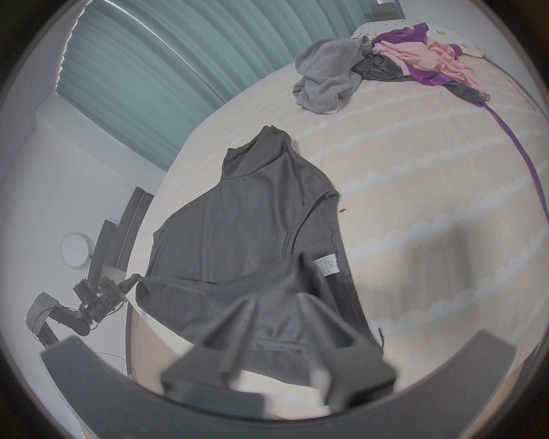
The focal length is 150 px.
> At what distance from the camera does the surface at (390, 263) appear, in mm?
115mm.
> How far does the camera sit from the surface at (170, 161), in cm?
203.2cm.
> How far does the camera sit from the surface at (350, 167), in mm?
179mm.
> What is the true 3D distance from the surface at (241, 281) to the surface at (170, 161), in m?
2.694m.
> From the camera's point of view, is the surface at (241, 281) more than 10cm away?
Yes.
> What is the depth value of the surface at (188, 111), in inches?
51.6in.
